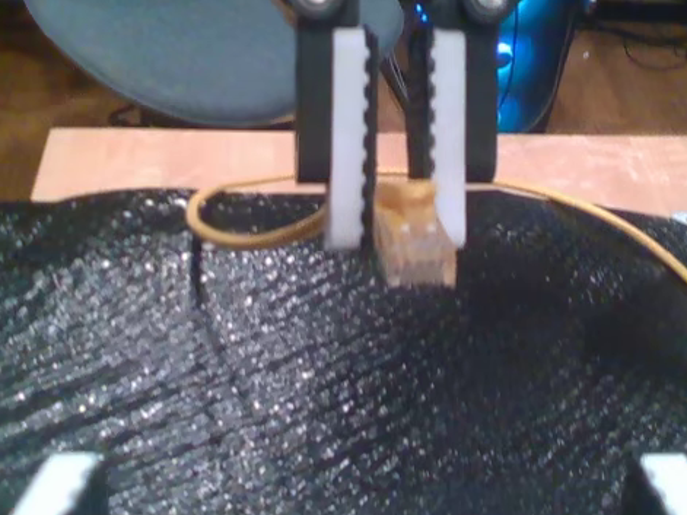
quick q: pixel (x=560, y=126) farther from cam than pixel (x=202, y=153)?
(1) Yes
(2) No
(1) Yes
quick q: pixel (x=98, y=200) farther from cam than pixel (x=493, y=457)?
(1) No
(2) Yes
(2) Yes
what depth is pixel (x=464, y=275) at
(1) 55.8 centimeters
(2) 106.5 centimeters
(1) 55.8 centimeters
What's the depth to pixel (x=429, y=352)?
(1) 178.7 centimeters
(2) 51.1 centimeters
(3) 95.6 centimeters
(2) 51.1 centimeters
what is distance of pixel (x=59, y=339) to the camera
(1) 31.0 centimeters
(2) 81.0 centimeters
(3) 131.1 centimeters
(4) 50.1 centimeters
(4) 50.1 centimeters
